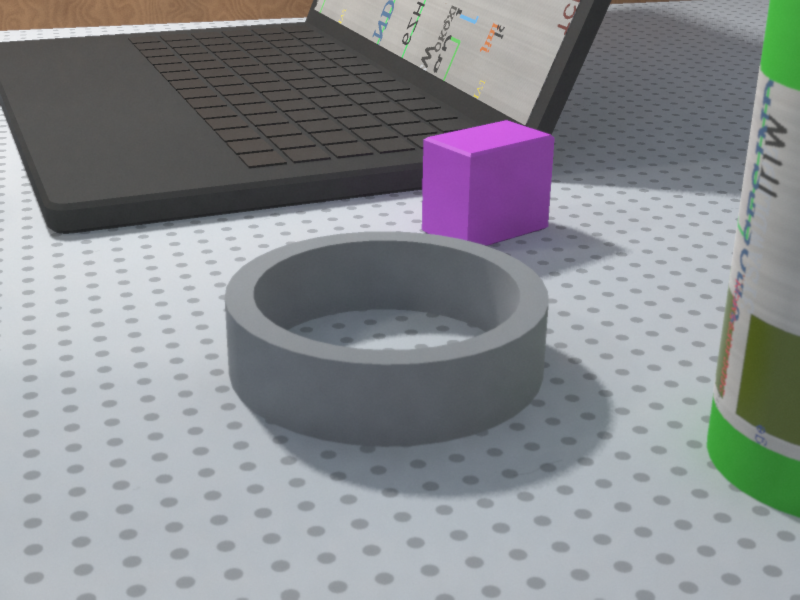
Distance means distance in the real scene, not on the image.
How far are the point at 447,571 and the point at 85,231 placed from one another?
9.36 inches

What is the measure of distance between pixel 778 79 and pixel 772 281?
45 mm

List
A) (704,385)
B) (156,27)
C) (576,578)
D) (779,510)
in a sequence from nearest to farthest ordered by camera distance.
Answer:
(576,578)
(779,510)
(704,385)
(156,27)

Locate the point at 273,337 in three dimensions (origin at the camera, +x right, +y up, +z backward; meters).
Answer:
(-0.033, -0.010, -0.301)

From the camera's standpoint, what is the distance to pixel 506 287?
1.128 feet

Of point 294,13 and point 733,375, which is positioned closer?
point 733,375

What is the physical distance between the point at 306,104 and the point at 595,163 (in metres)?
0.141

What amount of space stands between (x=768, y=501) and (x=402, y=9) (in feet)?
1.363

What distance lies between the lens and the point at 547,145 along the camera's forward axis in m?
0.426

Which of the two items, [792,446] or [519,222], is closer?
[792,446]

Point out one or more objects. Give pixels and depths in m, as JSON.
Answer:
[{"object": "laptop", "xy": [278, 104], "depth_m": 0.553}]

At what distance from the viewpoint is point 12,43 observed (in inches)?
26.46

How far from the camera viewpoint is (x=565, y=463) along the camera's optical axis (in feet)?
0.957

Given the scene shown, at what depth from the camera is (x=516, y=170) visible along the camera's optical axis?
0.420 metres

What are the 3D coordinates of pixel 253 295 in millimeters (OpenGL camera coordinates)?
(-41, 1, -325)

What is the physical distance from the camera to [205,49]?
2.179 ft

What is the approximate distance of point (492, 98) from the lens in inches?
20.68

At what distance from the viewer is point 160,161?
0.473 meters
